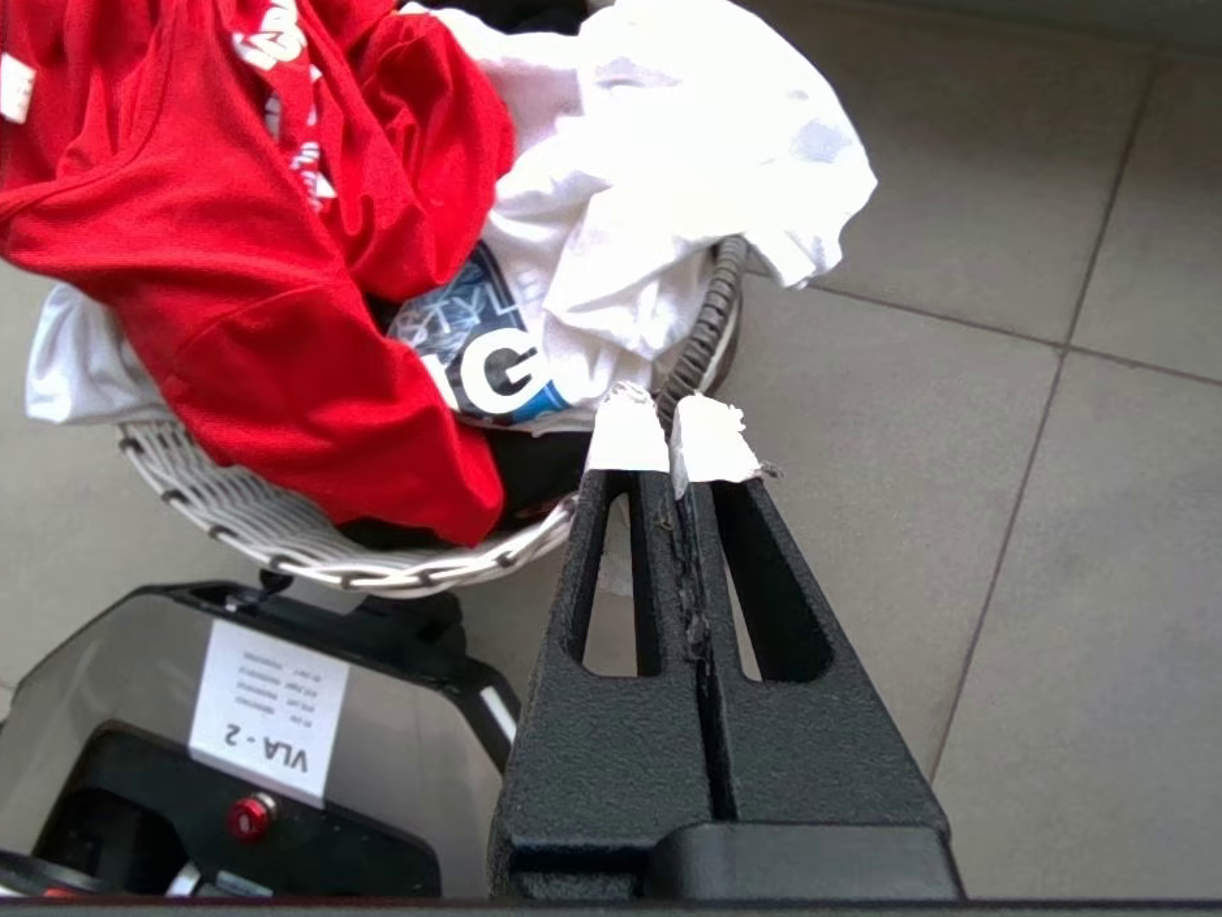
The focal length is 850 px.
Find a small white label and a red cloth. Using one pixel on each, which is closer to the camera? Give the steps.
Small white label: at (274, 687), depth ≈ 52.8 cm
Red cloth: at (147, 198), depth ≈ 38.3 cm
Comparison: 38.3 < 52.8
Answer: red cloth
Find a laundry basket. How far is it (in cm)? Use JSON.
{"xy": [245, 511], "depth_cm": 47.1}
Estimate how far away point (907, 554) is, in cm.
68.6
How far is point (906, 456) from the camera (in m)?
0.690
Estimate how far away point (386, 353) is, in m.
0.373
